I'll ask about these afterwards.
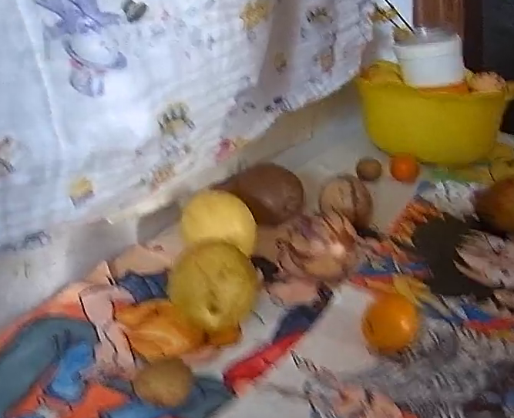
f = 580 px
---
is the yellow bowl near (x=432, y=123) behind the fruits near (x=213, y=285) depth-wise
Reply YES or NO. YES
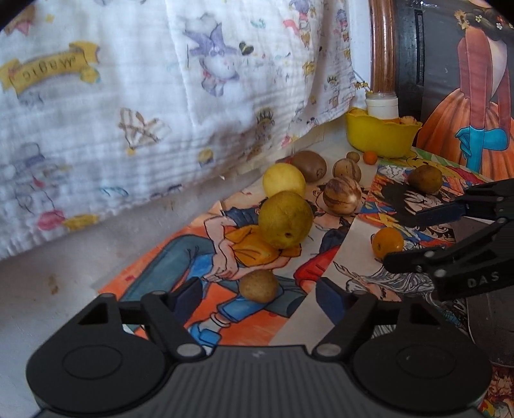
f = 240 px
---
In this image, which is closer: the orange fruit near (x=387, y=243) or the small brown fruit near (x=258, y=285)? small brown fruit
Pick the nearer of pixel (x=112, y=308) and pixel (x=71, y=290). pixel (x=112, y=308)
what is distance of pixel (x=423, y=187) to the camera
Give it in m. 0.347
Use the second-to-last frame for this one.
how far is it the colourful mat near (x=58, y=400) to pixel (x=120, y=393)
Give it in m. 0.032
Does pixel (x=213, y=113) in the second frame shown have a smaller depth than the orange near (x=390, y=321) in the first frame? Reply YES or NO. YES
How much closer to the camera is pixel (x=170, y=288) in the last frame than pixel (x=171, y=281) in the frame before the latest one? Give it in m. 0.150
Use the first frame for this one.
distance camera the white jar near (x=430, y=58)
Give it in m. 0.631
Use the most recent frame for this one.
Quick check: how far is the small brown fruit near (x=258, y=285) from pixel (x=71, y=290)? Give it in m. 0.175
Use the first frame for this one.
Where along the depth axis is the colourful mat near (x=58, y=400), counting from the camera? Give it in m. 0.268
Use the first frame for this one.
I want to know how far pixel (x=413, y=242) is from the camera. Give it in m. 0.477
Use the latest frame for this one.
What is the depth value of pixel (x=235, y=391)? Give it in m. 0.045
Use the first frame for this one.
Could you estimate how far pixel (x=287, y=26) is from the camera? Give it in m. 0.558
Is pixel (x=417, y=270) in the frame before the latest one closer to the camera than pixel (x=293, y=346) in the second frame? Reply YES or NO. NO
